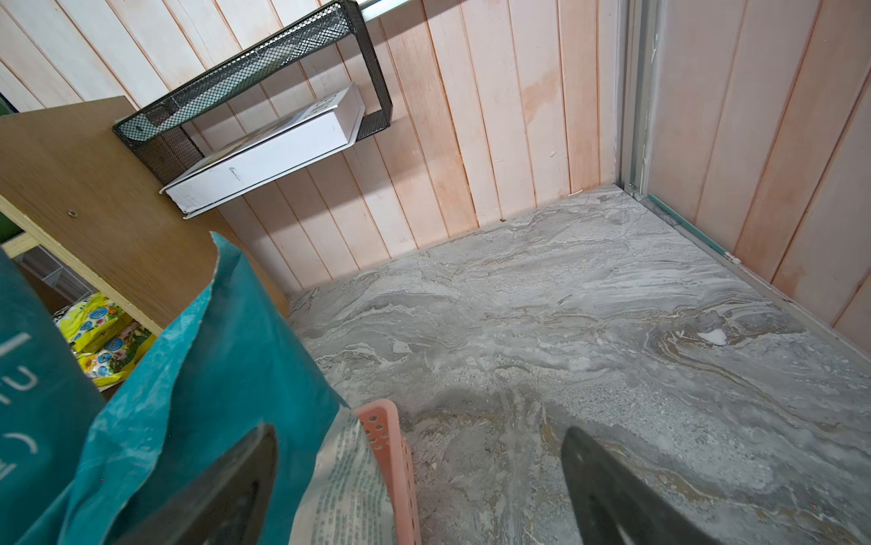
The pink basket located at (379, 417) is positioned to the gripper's left.
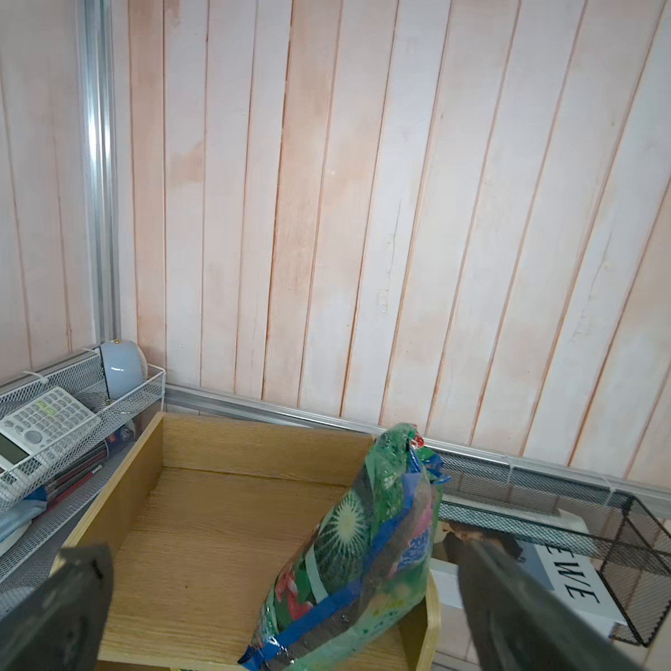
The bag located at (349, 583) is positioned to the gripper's right.
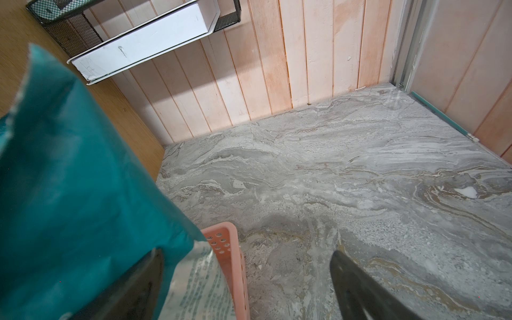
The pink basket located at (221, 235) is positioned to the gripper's left.
